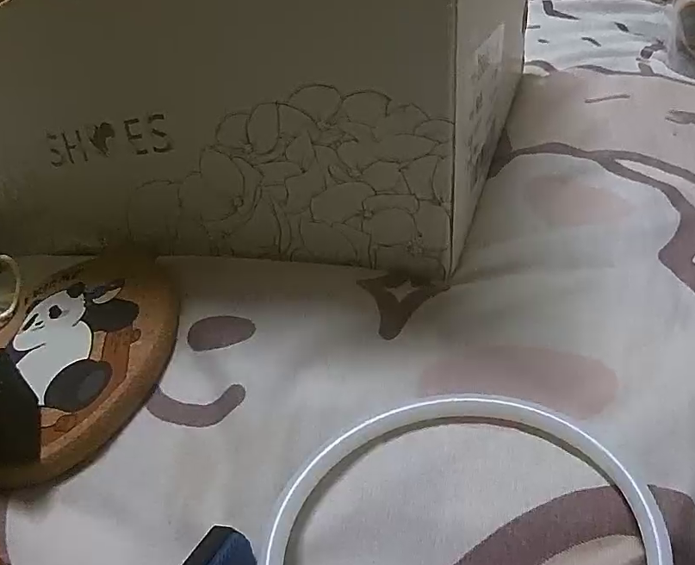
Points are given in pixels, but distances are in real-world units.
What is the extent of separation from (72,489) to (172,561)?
41mm

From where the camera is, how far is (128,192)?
0.18 m

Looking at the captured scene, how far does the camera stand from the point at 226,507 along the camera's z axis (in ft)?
0.35

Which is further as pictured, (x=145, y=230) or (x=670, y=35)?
(x=670, y=35)

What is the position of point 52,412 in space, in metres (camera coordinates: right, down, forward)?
(-0.088, 0.032, 0.134)

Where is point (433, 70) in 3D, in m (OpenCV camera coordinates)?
(0.018, -0.053, 0.123)

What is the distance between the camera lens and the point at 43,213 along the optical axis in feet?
0.66

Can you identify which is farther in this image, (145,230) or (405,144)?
(145,230)

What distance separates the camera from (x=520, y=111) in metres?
0.27

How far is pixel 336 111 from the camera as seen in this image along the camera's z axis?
0.453 ft

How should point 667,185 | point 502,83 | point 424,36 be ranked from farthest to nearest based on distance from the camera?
point 502,83
point 667,185
point 424,36

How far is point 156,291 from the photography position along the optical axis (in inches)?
6.67

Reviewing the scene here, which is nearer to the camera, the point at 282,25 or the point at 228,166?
the point at 282,25

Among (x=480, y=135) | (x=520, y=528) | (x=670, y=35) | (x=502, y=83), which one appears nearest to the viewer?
(x=520, y=528)

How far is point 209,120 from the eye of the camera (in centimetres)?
15.1

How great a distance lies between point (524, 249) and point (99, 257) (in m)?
0.16

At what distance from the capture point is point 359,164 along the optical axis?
14.5cm

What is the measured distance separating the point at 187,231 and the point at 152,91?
0.05m

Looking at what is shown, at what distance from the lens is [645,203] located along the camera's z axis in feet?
0.60

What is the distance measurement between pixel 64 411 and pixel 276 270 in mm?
78

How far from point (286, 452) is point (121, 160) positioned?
0.385 feet

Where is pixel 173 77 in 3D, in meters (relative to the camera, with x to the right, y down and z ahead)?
(-0.054, -0.062, 0.146)

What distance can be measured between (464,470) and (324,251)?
0.09m
